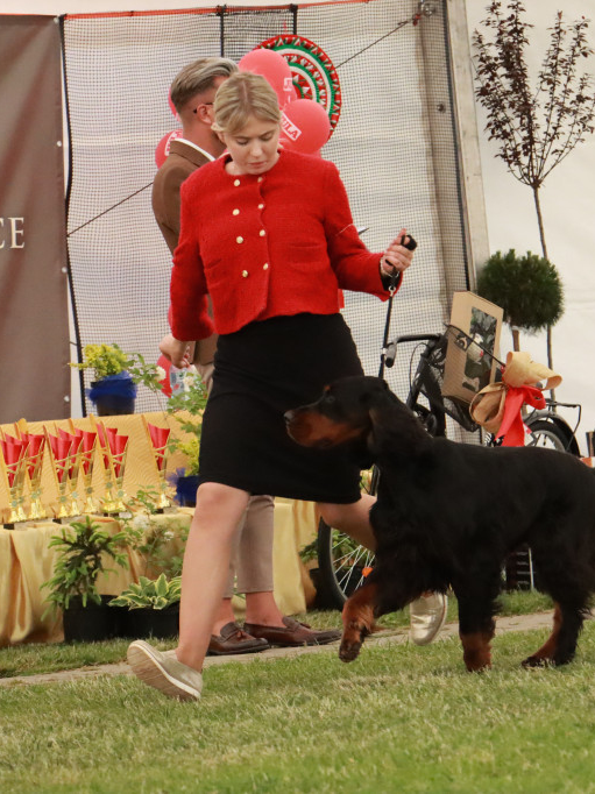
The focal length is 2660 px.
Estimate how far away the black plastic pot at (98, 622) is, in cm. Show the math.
Edges: (62, 619), (126, 619)
True size ≈ 25.5 cm
Size in the image = 126 - 62 = 64 px
Distance = focal length × true size / size in the image = 2660 × 25.5 / 64 = 1059.8 cm
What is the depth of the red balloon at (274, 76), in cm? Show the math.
Edges: (248, 53), (297, 98)
True size ≈ 31.7 cm
Size in the image = √((297 - 248)² + (98 - 53)²) = 67 px
Distance = focal length × true size / size in the image = 2660 × 31.7 / 67 = 1258.5 cm
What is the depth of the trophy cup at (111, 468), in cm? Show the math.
Edges: (112, 427), (116, 514)
True size ≈ 37.5 cm
Size in the image = √((116 - 112)² + (514 - 427)²) = 87 px
Distance = focal length × true size / size in the image = 2660 × 37.5 / 87 = 1146.6 cm
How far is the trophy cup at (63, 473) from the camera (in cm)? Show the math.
Edges: (61, 429), (73, 517)
True size ≈ 37.9 cm
Size in the image = √((73 - 61)² + (517 - 429)²) = 89 px
Distance = focal length × true size / size in the image = 2660 × 37.9 / 89 = 1132.7 cm
